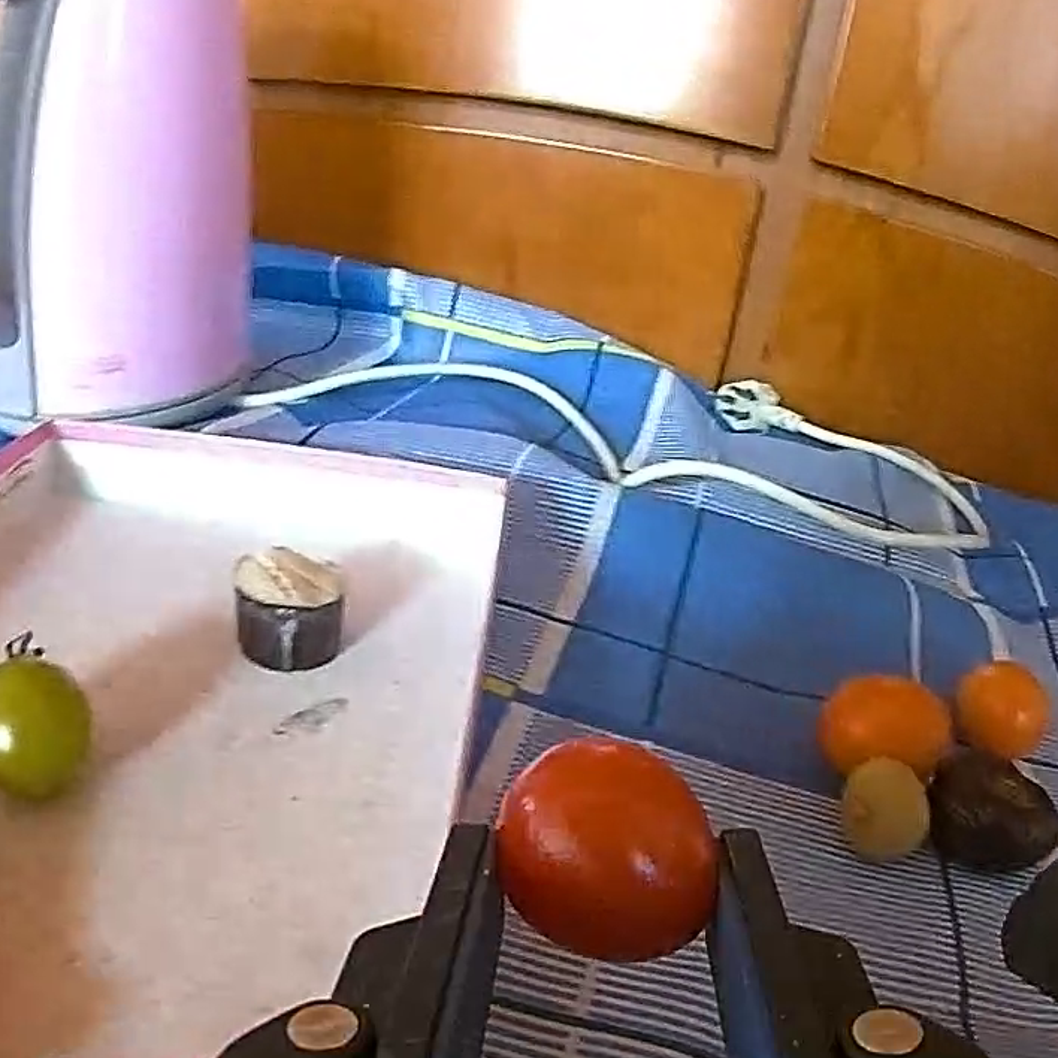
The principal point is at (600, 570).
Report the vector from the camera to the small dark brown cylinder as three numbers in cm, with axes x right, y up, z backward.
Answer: [-8.6, 0.1, -24.6]
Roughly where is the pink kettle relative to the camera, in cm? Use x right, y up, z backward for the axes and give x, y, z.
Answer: [-21.3, 18.6, -30.5]
